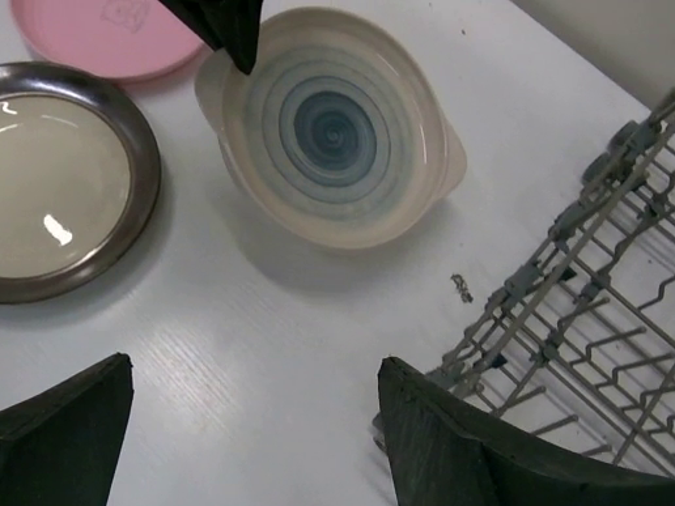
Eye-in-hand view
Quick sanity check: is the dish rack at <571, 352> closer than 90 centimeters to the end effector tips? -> Yes.
